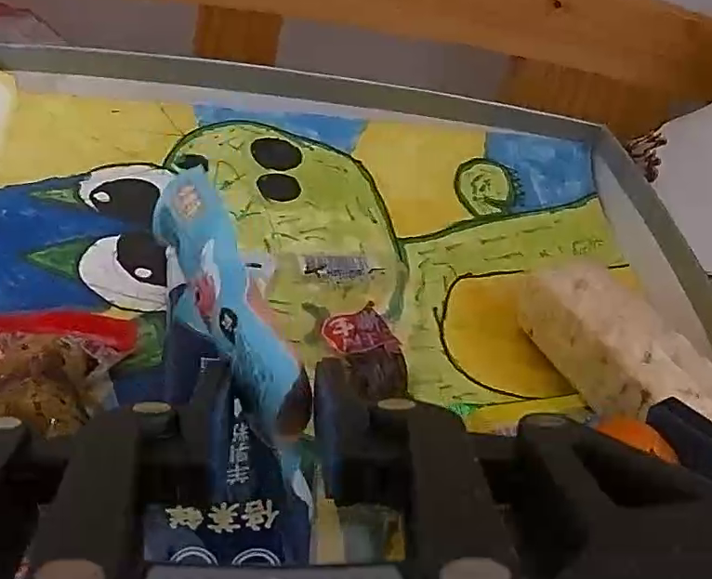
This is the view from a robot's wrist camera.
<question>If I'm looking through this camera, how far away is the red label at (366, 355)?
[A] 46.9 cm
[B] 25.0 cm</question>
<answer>[B] 25.0 cm</answer>
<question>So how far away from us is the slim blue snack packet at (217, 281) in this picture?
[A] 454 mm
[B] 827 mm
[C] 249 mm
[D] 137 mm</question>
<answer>[D] 137 mm</answer>
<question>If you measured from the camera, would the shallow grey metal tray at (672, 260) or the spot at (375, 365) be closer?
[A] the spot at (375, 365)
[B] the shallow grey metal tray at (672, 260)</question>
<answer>[A] the spot at (375, 365)</answer>
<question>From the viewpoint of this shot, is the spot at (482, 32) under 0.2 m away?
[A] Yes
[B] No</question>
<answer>[B] No</answer>
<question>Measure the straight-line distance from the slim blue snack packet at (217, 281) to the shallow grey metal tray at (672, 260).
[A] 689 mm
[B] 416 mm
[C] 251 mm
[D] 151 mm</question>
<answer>[C] 251 mm</answer>
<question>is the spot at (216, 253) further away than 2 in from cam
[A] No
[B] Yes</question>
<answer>[B] Yes</answer>
